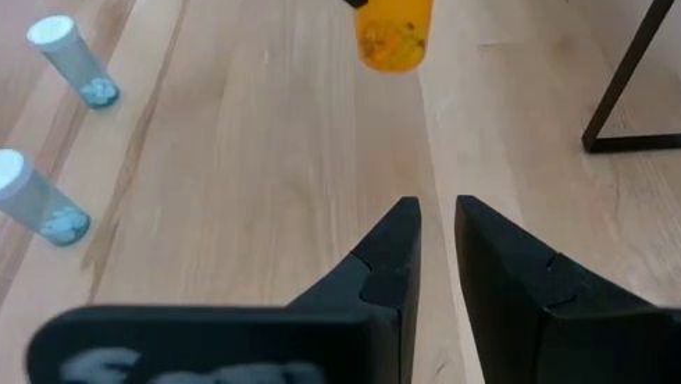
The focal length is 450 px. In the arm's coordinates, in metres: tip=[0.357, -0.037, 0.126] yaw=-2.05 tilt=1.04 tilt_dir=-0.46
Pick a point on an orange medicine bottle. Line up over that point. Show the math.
Orange medicine bottle: pixel (394, 0)
Going straight down, the gripper lands at: (423, 354)
Offset right in the image ≈ -0.012 m
Offset up in the image ≈ 0.120 m
Image right, in the arm's axes = (cos(yaw), sin(yaw)) = (cos(-2.05), sin(-2.05)) = (-0.461, -0.887)
Image up, in the arm's axes = (-sin(yaw), cos(yaw)) = (0.887, -0.461)
Move = offset right × image right + offset up × image up = -0.012 × (-0.461, -0.887) + 0.120 × (0.887, -0.461) = (0.112, -0.045) m
Target = tip + move = (0.357, -0.037) + (0.112, -0.045) = (0.469, -0.082) m
Distance to move = √(0.112² + (-0.045)²) = 0.121 m
Lined up before the move (within 0.02 m)? 0.121 ≥ 0.02, so no
